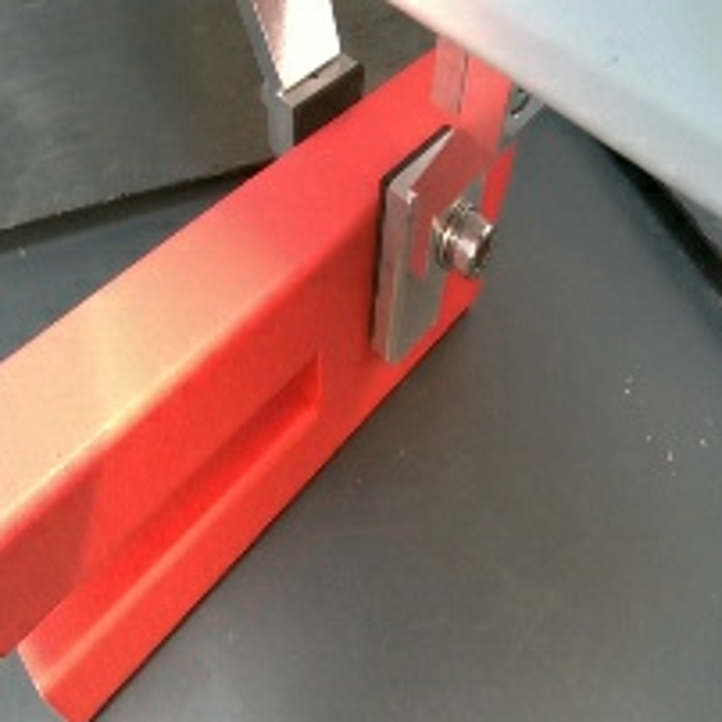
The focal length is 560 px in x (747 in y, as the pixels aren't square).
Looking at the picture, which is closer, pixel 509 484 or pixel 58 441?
pixel 58 441

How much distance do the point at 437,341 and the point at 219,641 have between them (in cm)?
9.8

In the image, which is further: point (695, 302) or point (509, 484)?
point (695, 302)

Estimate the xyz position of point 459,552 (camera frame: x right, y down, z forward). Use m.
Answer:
(0.027, 0.039, 0.153)

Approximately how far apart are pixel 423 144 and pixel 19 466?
10.0 cm

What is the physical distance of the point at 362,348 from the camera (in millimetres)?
150

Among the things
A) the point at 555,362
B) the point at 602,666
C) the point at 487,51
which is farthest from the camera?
the point at 555,362

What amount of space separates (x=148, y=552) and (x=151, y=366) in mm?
44

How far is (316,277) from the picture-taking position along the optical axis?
4.66 inches

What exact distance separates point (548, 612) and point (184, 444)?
0.10m

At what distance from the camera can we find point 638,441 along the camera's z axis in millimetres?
177

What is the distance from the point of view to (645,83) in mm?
64

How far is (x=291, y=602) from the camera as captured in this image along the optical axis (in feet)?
0.46

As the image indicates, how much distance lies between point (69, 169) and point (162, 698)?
13.6 centimetres

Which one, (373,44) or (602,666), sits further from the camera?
(373,44)

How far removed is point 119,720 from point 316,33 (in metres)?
0.13

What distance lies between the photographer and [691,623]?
150 millimetres

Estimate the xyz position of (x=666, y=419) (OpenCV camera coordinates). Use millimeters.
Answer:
(96, 14, 182)

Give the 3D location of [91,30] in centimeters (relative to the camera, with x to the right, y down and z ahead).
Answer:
(-9.1, -8.4, 18.5)

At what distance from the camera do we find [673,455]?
176 mm

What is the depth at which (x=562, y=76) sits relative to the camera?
70mm

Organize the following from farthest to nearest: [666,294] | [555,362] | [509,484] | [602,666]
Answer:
[666,294] > [555,362] > [509,484] > [602,666]

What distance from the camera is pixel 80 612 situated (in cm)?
11.8
